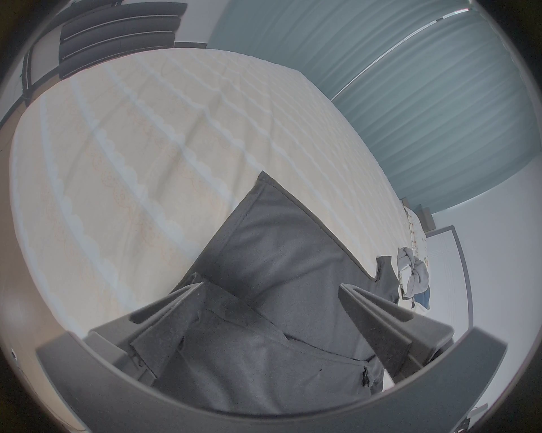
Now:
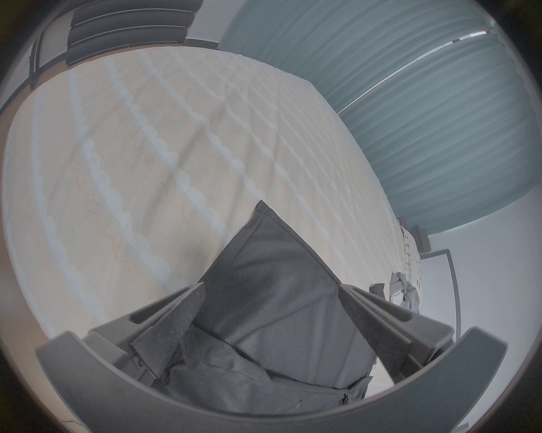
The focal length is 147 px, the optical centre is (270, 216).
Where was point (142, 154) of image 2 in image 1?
[152, 137]
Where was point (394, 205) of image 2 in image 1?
[395, 185]
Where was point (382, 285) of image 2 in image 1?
[389, 258]
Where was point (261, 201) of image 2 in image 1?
[262, 172]
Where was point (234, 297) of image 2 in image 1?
[245, 255]
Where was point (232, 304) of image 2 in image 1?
[244, 262]
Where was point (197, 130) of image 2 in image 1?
[199, 116]
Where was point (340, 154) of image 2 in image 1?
[334, 135]
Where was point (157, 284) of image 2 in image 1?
[171, 245]
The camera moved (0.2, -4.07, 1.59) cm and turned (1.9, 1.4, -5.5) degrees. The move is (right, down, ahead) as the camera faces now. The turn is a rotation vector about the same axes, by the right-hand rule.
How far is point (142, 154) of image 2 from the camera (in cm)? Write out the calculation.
Match in image 1: (152, 137)
Lens distortion: too large to triangulate
Depth ≈ 12.7 cm
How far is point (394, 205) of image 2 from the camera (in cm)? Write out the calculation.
Match in image 1: (395, 185)
Lens distortion: too large to triangulate
Depth ≈ 134.6 cm
